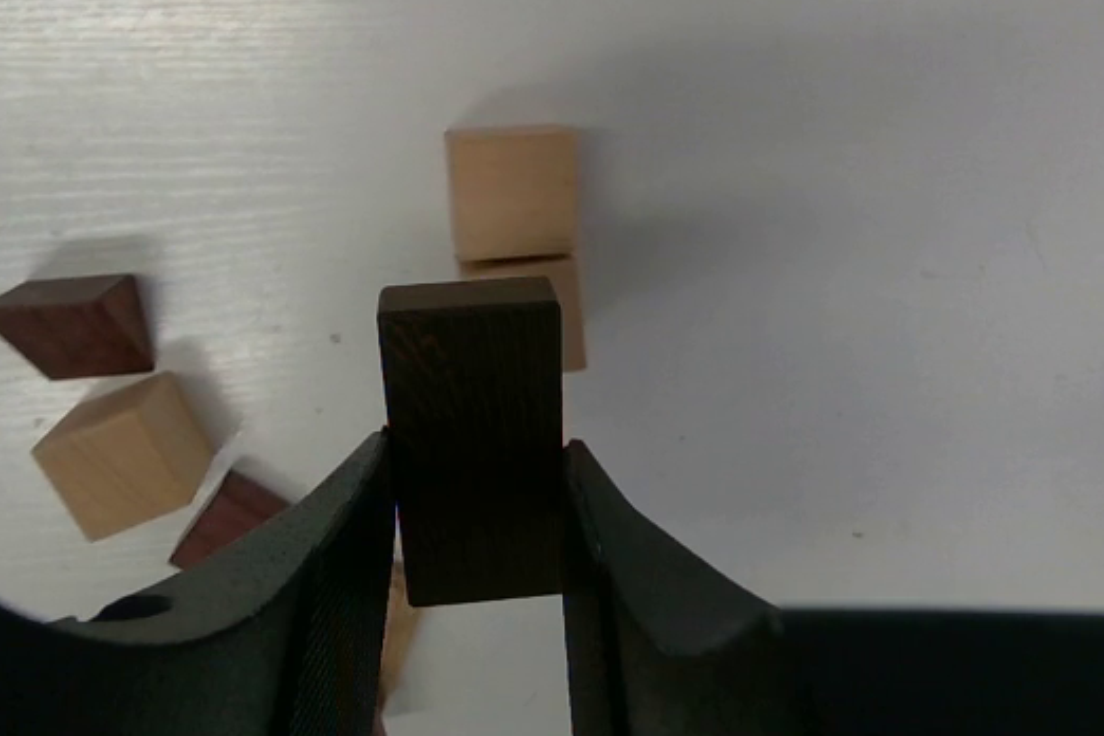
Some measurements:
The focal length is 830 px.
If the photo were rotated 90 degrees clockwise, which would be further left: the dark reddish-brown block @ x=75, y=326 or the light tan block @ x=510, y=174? the dark reddish-brown block
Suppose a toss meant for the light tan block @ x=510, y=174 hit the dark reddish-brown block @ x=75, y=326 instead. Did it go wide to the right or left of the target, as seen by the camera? left
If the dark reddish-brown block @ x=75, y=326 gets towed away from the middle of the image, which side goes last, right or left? right
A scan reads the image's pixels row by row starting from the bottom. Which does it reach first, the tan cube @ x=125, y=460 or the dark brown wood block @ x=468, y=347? the tan cube
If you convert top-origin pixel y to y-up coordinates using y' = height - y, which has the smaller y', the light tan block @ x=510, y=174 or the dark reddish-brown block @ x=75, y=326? the dark reddish-brown block
